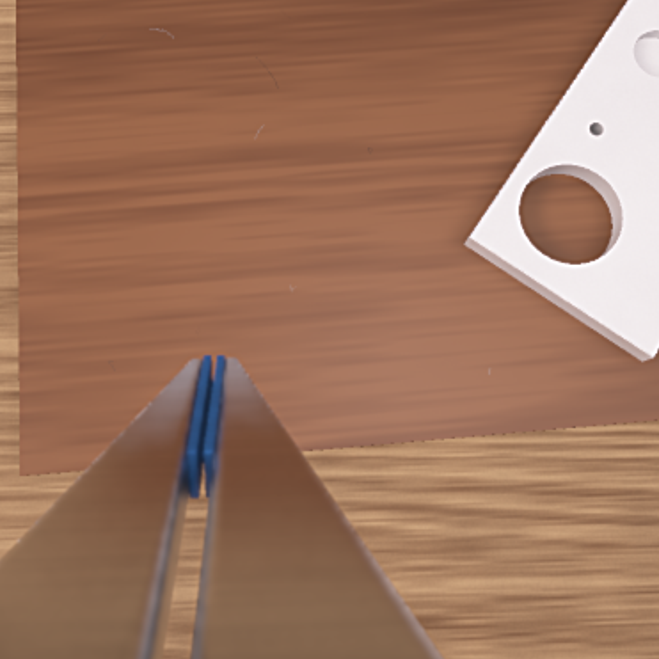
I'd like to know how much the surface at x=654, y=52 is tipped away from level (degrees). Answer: 0°
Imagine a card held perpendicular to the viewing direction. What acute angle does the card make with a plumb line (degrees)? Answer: 80°
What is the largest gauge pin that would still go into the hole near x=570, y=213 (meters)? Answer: 0.03m
